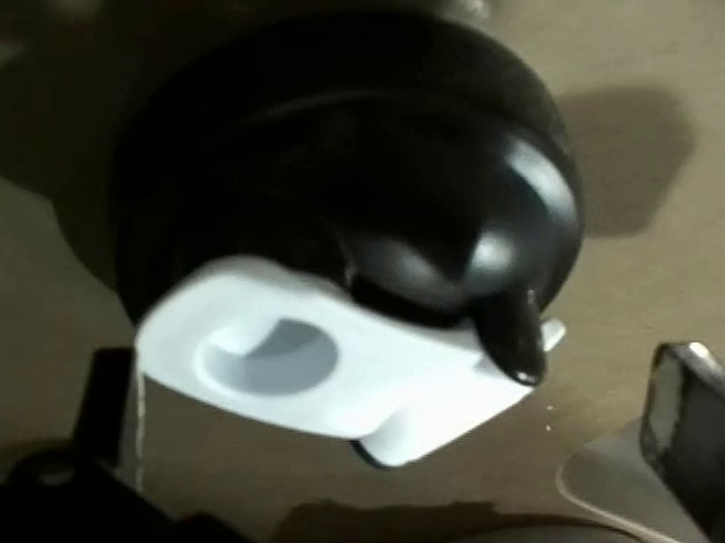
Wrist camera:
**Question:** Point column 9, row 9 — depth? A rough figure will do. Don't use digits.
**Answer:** fifteen centimetres

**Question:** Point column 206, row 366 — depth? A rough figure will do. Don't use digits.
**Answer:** sixteen centimetres

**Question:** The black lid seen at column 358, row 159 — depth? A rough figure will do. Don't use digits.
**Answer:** sixteen centimetres

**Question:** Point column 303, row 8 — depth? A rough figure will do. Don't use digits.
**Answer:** sixteen centimetres

